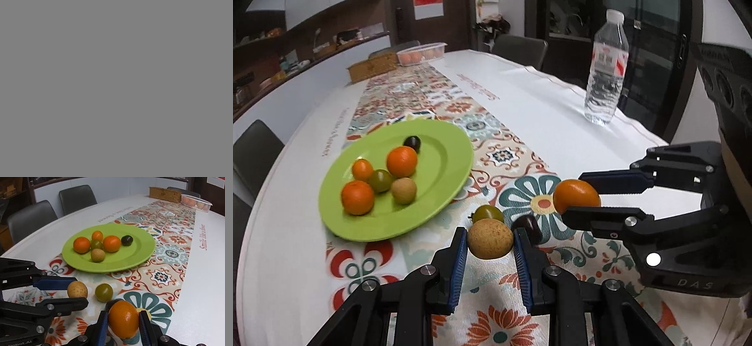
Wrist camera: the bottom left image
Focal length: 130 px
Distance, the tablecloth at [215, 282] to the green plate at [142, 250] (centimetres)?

17.3 cm

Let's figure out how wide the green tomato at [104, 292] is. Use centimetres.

2.7 cm

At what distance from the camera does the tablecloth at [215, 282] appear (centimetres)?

21.7 cm

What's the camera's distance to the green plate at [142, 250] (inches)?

10.5 in

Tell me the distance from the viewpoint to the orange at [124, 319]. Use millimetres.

110 mm

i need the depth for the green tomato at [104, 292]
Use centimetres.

18.0 cm

